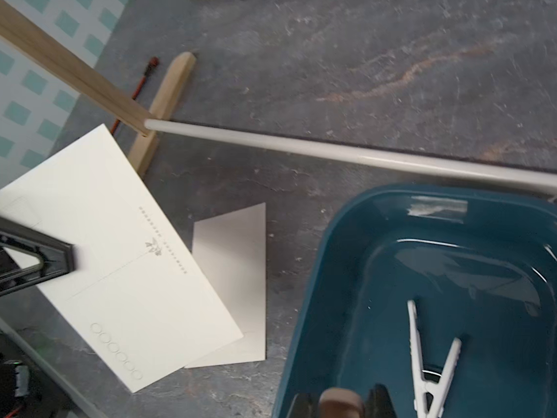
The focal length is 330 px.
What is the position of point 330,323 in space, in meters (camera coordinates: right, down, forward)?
(0.039, 0.079, 0.236)

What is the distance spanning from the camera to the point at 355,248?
0.248m

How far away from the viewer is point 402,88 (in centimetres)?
31.3

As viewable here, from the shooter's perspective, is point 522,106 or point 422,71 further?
point 422,71

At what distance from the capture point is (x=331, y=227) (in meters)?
0.225

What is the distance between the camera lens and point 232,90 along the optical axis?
1.460ft

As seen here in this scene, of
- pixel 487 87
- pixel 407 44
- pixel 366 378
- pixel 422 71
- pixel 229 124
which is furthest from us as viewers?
pixel 229 124

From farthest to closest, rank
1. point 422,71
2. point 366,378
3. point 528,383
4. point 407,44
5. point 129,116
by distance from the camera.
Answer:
point 129,116
point 407,44
point 422,71
point 366,378
point 528,383

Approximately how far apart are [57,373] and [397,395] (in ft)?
1.331

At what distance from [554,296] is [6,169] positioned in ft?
2.689

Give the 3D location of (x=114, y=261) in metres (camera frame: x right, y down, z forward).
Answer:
(-0.100, 0.032, 0.225)

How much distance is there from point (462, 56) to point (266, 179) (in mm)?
222

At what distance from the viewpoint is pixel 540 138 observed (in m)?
0.230

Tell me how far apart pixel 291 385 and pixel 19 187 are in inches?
7.65

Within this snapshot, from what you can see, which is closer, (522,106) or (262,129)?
(522,106)

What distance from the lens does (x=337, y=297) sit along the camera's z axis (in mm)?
242

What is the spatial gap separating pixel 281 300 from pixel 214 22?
0.404 metres

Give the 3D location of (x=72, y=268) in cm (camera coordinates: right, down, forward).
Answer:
(-12.4, 3.5, 22.6)

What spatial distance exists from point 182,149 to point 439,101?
31.6 centimetres

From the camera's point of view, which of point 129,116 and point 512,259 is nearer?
point 512,259

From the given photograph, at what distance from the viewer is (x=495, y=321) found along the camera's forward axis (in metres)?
0.202

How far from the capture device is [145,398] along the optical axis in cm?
34.8

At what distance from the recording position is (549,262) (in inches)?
7.48
